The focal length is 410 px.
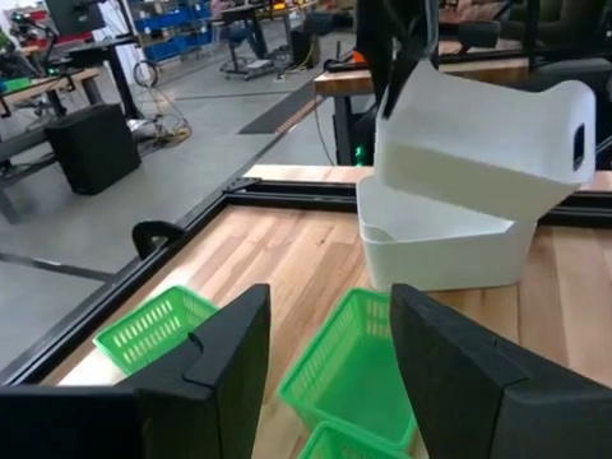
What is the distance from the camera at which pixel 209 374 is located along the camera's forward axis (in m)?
0.060

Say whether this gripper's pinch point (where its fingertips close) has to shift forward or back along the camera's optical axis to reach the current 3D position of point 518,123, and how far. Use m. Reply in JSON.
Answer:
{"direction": "forward", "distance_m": 0.237}

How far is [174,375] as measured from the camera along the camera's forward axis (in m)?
0.060

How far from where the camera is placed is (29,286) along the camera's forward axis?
2.460 meters

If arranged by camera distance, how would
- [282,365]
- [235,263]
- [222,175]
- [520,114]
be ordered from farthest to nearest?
[222,175] > [235,263] > [282,365] > [520,114]

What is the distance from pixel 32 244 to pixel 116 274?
103.3 centimetres

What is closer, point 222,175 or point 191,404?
point 191,404

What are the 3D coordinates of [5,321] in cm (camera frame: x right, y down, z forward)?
(-163.8, 50.4, 219.6)

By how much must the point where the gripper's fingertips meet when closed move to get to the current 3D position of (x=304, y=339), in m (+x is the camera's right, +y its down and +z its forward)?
(-0.011, 0.111, 0.380)

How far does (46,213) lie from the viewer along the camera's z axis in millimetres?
3270

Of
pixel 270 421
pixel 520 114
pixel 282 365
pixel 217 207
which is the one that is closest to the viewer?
pixel 520 114

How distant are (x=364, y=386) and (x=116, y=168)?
12.162 feet

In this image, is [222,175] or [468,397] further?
[222,175]

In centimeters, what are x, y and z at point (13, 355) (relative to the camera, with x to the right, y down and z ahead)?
(-142.5, 61.1, 195.8)

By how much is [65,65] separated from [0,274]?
2166 mm

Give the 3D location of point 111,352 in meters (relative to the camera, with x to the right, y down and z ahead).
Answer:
(-0.222, 0.140, 0.463)

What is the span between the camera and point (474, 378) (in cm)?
6.5

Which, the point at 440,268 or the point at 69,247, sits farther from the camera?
the point at 69,247

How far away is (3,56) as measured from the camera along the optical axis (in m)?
3.330

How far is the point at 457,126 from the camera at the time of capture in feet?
1.136

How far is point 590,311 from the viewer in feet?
1.500

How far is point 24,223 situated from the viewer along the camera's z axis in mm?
3170

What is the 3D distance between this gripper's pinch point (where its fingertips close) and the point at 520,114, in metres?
0.317

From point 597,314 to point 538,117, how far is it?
0.810 feet

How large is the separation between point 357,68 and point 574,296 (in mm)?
1481

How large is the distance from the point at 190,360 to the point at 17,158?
192.31 inches

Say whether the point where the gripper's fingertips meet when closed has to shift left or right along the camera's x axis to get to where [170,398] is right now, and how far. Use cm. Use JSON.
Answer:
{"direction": "left", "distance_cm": 2.1}
